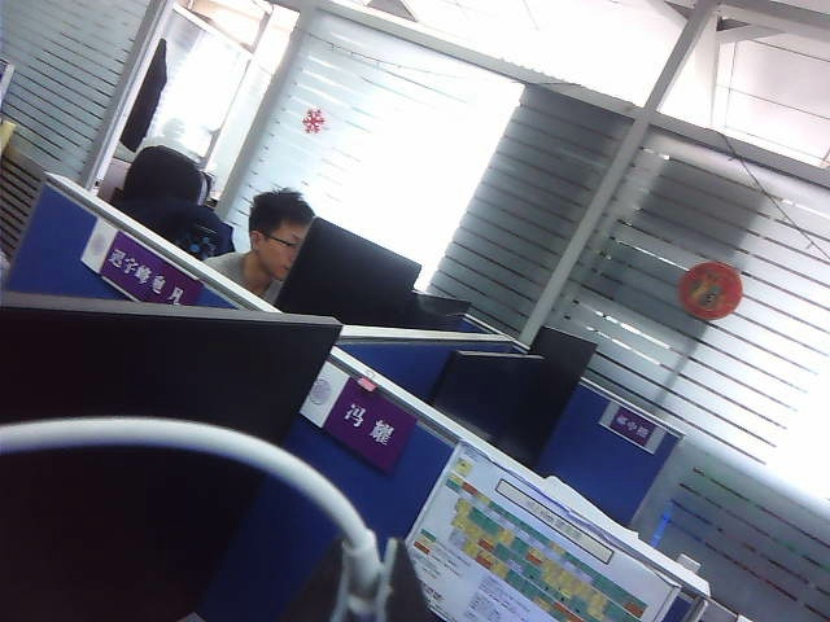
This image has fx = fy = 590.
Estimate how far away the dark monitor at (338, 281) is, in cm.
138.8
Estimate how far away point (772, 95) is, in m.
2.79
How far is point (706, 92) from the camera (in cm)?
231.0
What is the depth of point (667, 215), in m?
1.81
